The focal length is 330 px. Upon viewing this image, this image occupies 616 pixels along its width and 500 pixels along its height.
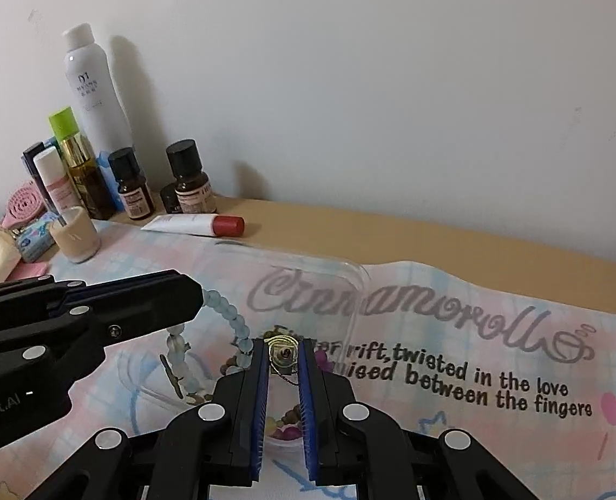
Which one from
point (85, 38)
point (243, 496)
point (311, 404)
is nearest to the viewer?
point (311, 404)

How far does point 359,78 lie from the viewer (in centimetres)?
25.8

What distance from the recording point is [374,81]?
25.6cm

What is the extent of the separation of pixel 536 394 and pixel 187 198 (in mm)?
341

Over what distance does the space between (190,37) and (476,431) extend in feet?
1.305

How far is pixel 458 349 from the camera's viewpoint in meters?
0.193

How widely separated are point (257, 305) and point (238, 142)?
187mm

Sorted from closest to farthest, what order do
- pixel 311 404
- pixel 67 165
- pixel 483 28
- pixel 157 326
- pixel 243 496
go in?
pixel 311 404 → pixel 157 326 → pixel 243 496 → pixel 483 28 → pixel 67 165

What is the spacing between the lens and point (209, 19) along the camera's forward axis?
0.252 metres

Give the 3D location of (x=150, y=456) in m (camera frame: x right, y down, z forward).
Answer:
(-0.035, 0.047, 0.059)

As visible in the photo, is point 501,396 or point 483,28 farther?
point 483,28

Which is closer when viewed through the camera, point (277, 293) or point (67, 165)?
point (277, 293)

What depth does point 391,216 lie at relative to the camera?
316 mm

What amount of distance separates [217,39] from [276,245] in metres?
0.210

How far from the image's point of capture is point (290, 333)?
0.219 m

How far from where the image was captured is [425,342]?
193 mm

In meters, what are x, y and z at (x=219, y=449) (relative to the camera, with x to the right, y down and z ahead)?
(-0.019, 0.045, 0.063)

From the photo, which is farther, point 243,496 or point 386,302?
point 386,302

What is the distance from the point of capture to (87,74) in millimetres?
259

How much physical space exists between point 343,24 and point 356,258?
0.657 ft

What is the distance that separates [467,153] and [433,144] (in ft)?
0.107

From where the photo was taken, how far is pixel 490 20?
0.186 meters

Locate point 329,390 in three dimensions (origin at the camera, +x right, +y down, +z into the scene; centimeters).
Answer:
(0.7, 3.9, 8.7)
